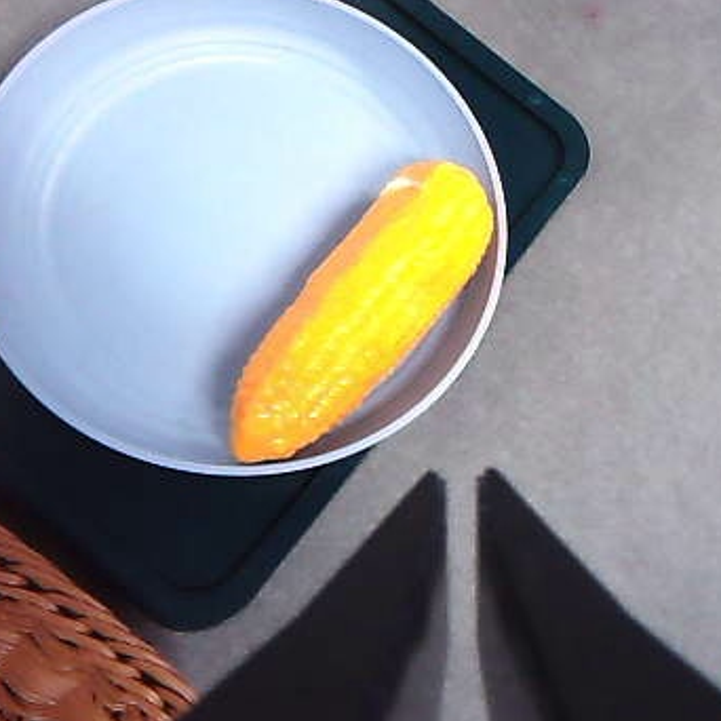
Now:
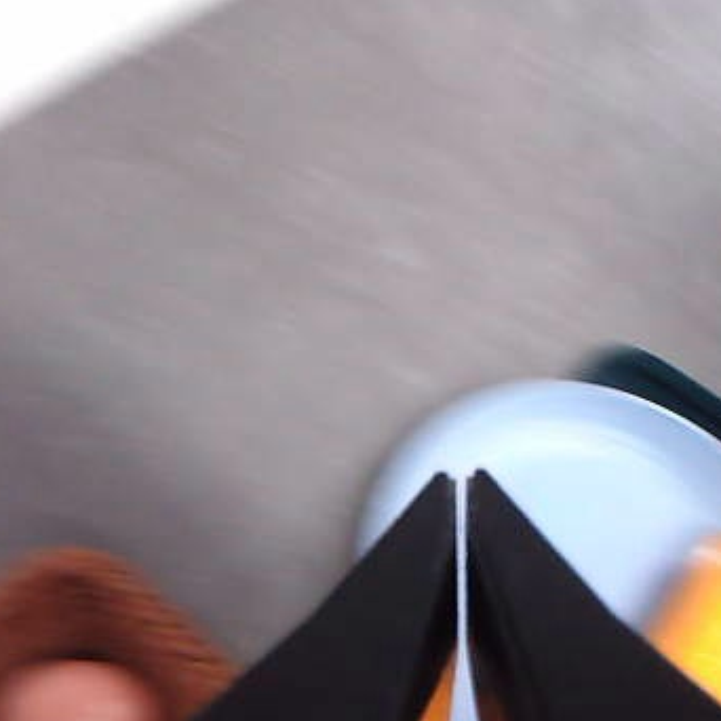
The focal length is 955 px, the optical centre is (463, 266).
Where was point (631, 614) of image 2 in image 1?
[308, 242]
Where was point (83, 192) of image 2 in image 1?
out of view
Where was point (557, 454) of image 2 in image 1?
[239, 65]
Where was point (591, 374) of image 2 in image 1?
out of view
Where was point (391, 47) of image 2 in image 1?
out of view
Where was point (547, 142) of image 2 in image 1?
out of view
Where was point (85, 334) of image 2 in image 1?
out of view
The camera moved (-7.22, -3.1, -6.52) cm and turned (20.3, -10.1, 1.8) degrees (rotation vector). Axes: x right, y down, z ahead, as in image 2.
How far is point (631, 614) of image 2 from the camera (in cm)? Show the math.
In image 1: (308, 242)
Lens distortion: small
With the camera's turn undone = (308, 242) rotated by (-20.3, 10.1, -1.8) degrees = (480, 594)
Shift in x = 480 − 631 = -151 px
Pixels from centre = 480 − 463 = 17 px
Depth = (focal length × move right − pixels from centre × move ahead) / shift = (955 × (-7.22) − 17 × (-6.52)) / (-151) = (-6895.1 − (-110.84)) / (-151) = -6784.26 / (-151) = 44.9 cm
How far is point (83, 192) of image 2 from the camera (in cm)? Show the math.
In image 1: out of view, so can't triangulate
Depth ≈ 62.6 cm
